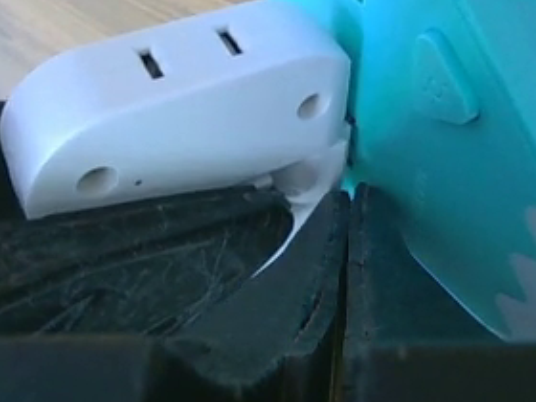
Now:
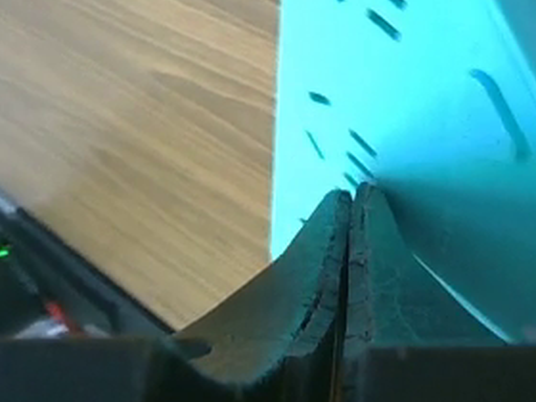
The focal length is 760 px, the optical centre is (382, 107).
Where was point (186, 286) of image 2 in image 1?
hidden
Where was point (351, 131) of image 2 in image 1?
moved
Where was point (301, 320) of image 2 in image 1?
on the gripper
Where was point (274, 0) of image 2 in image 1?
hidden
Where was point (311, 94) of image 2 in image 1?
moved
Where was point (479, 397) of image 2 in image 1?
on the gripper
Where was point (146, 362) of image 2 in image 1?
on the gripper
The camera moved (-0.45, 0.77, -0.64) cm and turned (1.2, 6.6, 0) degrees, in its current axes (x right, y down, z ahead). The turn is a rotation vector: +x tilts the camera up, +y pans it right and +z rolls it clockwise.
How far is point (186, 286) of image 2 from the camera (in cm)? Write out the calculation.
Match in image 1: hidden, so can't triangulate
Estimated depth ≈ 34.7 cm
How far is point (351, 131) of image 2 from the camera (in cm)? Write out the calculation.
Match in image 1: it moved, so can't triangulate
Estimated depth ≈ 14.7 cm
